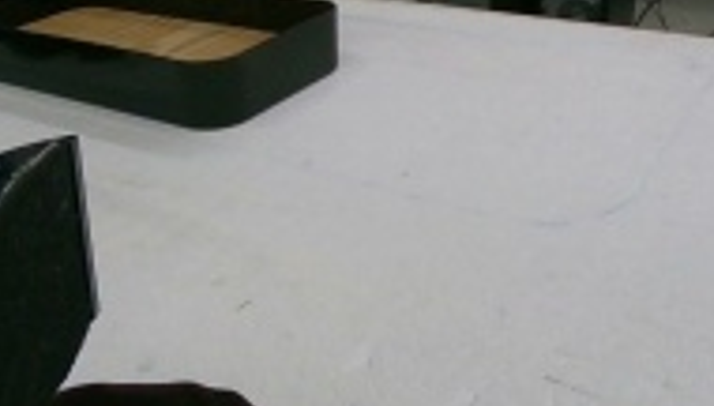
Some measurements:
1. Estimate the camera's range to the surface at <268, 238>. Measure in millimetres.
262 mm
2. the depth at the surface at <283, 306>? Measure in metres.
0.229 m
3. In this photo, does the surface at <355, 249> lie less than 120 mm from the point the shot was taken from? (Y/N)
N
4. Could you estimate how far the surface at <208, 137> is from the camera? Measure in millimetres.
333 mm
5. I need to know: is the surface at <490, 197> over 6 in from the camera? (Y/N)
Y
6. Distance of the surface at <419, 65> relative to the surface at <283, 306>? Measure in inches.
7.7 in
